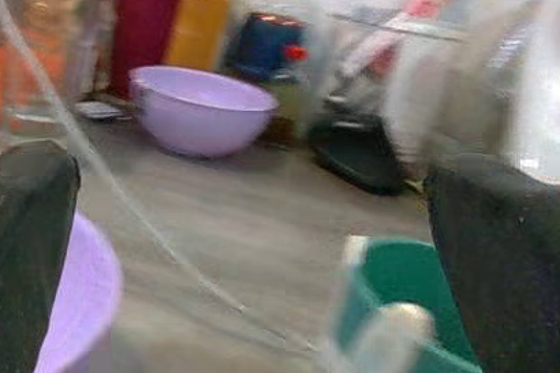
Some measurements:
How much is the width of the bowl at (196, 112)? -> approx. 12.5 centimeters
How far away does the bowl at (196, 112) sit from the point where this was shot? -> approx. 48.3 centimeters
